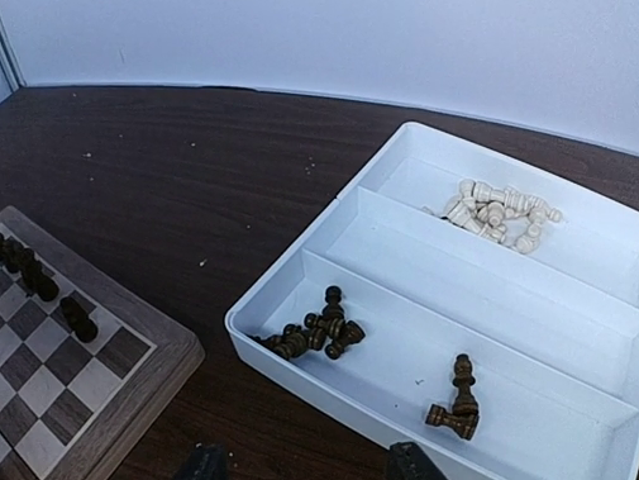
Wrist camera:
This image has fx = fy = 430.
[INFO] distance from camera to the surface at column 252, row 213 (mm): 383
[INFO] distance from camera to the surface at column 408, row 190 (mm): 389
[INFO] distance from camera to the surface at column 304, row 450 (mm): 241
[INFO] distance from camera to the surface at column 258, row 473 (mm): 231
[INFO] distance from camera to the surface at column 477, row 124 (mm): 478
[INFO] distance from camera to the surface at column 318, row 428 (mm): 251
